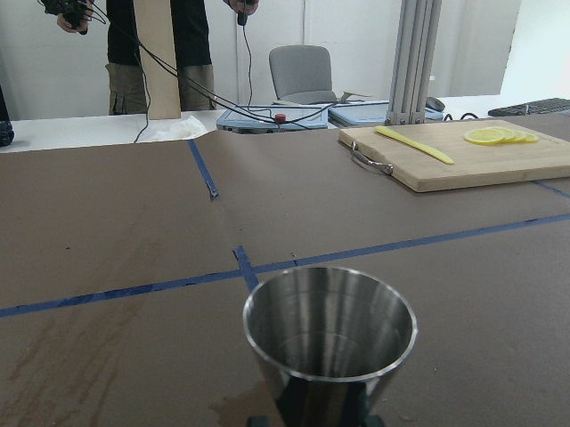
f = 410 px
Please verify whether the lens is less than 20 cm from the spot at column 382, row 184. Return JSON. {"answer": false}
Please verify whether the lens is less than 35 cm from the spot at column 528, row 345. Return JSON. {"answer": true}
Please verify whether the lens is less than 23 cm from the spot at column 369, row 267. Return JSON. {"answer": false}
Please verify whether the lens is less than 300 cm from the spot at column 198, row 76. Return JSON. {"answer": true}
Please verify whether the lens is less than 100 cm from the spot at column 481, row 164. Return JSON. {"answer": true}
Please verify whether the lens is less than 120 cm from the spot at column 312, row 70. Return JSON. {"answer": false}
